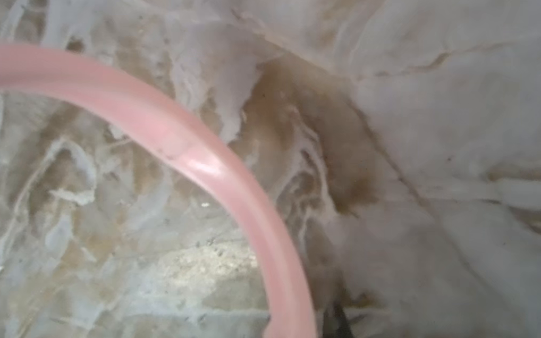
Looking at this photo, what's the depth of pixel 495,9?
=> The distance between the lens and pixel 495,9 is 7.8cm.
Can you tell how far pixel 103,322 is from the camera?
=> Judging by eye, pixel 103,322 is 12.8cm from the camera.
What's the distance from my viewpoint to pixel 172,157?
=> From where the picture was taken, pixel 172,157 is about 10.8cm away.
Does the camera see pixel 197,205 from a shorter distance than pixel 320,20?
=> nope
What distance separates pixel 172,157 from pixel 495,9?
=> The vector from pixel 172,157 to pixel 495,9 has a length of 9.3cm.
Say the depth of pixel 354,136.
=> The camera is separated from pixel 354,136 by 9.4cm.
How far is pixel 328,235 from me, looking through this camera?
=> The estimated depth of pixel 328,235 from the camera is 10.2cm.
